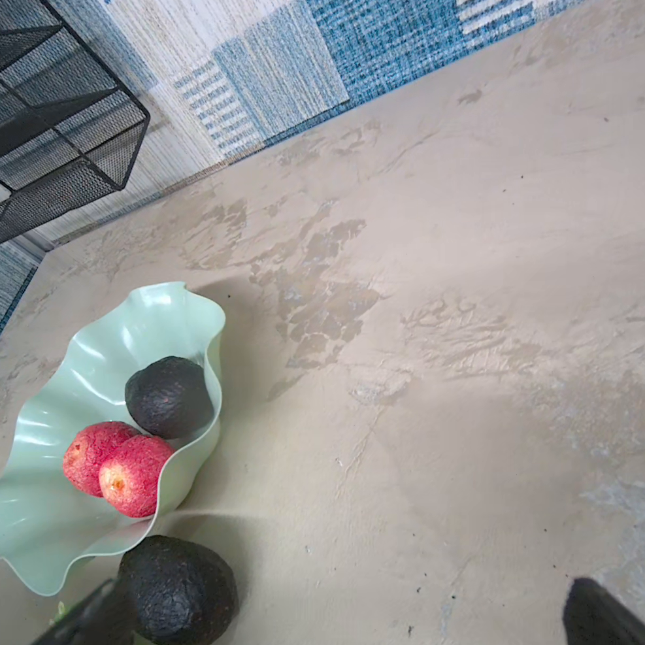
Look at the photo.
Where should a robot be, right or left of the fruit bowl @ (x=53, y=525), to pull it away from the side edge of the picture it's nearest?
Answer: right
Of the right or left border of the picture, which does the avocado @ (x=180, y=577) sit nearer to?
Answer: left
